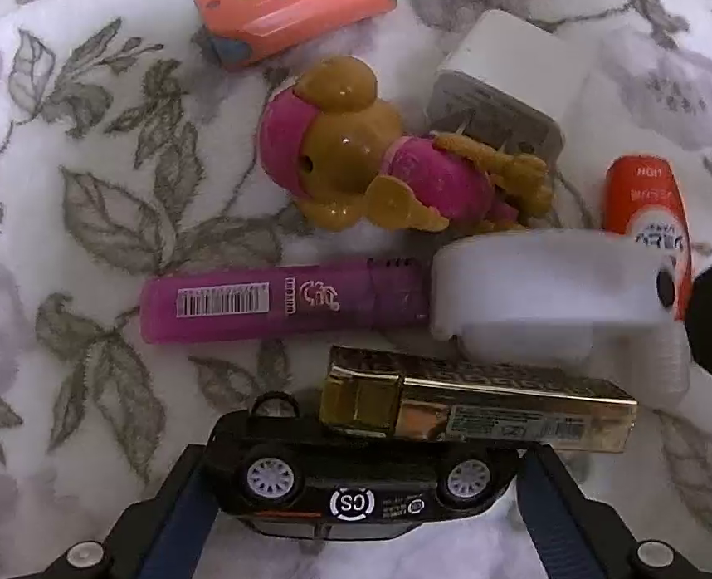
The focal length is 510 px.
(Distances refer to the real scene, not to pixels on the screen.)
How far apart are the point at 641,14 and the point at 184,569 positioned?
0.252 meters

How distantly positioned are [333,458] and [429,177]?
67 mm

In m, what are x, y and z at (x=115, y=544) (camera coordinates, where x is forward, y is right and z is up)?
(0.076, -0.043, -0.045)

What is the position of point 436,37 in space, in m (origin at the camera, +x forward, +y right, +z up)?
(0.169, 0.029, 0.092)

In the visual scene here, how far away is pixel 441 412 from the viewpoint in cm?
10.9

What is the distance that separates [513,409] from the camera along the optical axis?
11.1 cm

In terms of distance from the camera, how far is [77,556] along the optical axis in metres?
0.070

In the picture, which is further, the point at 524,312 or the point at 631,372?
the point at 631,372

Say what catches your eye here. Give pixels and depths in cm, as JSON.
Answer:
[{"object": "gold box", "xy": [474, 409], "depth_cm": 11.0}, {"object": "white charger", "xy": [504, 90], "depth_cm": 12.6}, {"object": "orange tube", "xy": [645, 214], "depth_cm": 13.0}, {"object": "black toy car", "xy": [358, 484], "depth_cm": 10.3}, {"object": "purple tube", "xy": [283, 300], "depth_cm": 13.4}]

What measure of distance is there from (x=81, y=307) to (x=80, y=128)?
0.070m

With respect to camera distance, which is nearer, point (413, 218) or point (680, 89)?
point (413, 218)

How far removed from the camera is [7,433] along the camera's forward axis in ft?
0.446

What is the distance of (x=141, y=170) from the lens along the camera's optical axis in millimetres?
158

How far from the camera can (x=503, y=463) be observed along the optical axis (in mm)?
106

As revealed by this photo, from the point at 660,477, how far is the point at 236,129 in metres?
0.175

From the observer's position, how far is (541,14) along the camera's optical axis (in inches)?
6.77

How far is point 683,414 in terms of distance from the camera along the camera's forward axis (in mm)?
133

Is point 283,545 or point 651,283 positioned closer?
point 651,283
